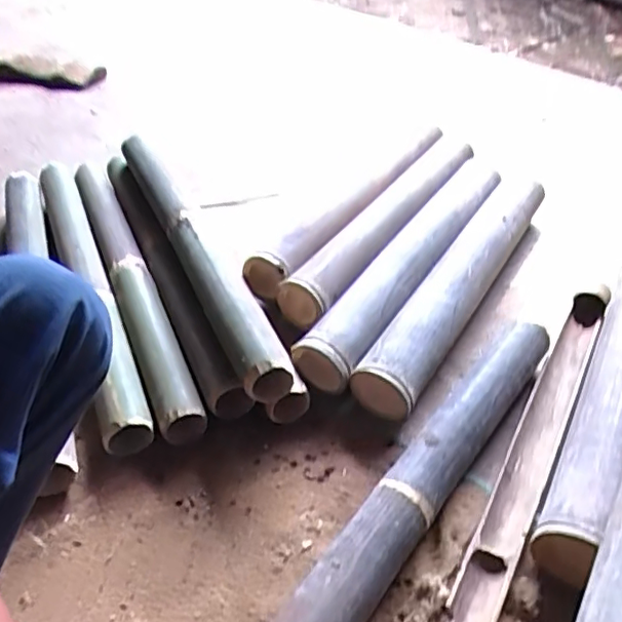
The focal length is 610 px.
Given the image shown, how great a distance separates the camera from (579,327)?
0.822m

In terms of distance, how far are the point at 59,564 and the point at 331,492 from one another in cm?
28.2

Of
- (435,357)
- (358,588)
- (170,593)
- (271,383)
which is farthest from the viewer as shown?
(435,357)

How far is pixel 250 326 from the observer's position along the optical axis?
68.3 centimetres

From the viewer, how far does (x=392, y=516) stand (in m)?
0.566

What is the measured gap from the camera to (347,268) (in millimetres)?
854

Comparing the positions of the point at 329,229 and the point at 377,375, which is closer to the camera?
the point at 377,375

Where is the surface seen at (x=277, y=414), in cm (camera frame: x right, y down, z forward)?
(-3.8, 11.9, 69.7)

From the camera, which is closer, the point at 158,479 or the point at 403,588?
the point at 403,588

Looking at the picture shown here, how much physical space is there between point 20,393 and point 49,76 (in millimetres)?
1399

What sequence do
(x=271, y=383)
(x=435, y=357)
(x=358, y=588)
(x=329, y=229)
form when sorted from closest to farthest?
(x=358, y=588)
(x=271, y=383)
(x=435, y=357)
(x=329, y=229)

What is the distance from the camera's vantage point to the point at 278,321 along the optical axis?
847 millimetres

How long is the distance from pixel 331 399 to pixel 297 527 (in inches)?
6.50

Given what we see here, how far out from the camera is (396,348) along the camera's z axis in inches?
28.01

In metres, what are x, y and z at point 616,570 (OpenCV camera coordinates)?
(0.224, 0.190, 0.445)

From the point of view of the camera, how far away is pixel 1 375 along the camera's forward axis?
0.370 m

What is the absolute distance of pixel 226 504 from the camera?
2.109 feet

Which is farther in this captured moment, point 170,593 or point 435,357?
point 435,357

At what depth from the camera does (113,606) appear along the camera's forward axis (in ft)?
1.856

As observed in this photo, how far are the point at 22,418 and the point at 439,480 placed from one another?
1.322ft

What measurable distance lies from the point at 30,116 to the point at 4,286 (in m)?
1.188

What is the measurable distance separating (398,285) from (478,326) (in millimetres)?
137

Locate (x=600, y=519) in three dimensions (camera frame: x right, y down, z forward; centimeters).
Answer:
(25.5, 18.3, 53.2)
